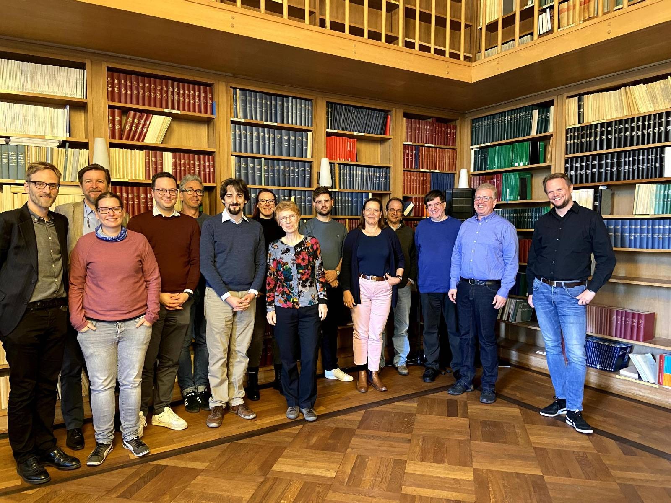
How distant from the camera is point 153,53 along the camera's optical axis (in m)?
3.44

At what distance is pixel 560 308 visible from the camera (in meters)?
3.09

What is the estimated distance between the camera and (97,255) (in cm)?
246

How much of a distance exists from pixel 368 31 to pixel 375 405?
3.47 metres

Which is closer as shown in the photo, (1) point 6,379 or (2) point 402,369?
(1) point 6,379

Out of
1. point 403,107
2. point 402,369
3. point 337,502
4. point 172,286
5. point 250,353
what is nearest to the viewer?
point 337,502

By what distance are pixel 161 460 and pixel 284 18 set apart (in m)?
2.92

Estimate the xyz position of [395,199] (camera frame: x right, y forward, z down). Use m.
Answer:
(0.53, 4.07, -0.46)

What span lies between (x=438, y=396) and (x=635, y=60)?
300 centimetres

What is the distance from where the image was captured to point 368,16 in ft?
15.4

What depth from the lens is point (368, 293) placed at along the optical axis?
358cm

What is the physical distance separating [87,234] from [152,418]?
1298 mm

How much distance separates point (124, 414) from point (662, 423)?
3.43 metres

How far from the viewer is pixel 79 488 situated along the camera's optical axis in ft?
7.63

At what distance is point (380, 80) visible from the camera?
13.2ft

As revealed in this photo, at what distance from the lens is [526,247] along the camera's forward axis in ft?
14.9

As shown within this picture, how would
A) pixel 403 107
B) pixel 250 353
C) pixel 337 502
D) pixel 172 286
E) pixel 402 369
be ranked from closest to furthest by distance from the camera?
pixel 337 502
pixel 172 286
pixel 250 353
pixel 402 369
pixel 403 107

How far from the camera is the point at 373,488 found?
2.31 metres

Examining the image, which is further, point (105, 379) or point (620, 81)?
point (620, 81)

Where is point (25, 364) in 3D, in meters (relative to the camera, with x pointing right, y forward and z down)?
(-1.58, 2.36, 0.57)

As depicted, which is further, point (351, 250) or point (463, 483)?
point (351, 250)

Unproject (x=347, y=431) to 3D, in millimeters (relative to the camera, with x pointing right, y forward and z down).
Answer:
(76, 2949, 1144)

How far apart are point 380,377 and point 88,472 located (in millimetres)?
2293
